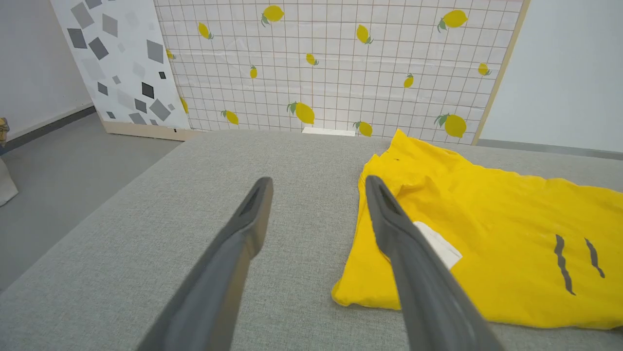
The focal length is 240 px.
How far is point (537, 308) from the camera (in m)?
0.19
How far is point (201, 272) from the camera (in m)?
0.06
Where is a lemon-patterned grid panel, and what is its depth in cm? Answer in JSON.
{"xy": [331, 63], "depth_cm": 86.3}
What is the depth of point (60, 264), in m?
0.25
